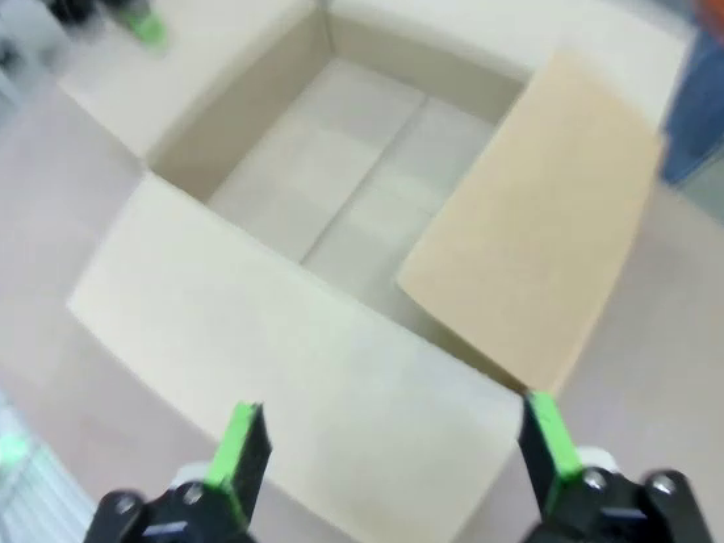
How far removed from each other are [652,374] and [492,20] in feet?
1.007

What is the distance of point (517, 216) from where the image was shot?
0.832ft

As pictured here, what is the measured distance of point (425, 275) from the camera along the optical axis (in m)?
0.243

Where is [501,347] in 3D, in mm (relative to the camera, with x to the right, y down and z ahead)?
(73, 40, 243)

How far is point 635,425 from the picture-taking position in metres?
0.309

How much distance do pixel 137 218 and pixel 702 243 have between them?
46.6 cm

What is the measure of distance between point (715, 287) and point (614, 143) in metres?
0.175

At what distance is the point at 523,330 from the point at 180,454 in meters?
0.323

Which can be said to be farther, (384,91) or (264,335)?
(384,91)

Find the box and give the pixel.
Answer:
(344, 197)

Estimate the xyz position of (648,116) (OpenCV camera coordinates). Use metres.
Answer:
(0.200, -0.109, 0.282)

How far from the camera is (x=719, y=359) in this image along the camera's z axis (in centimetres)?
30.7

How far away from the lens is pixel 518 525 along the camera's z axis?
12.18 inches

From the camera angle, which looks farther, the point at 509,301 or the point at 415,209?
the point at 415,209

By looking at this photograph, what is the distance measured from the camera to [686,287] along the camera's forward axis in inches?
13.16

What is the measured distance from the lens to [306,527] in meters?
0.350

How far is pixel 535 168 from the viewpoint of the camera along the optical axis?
259mm
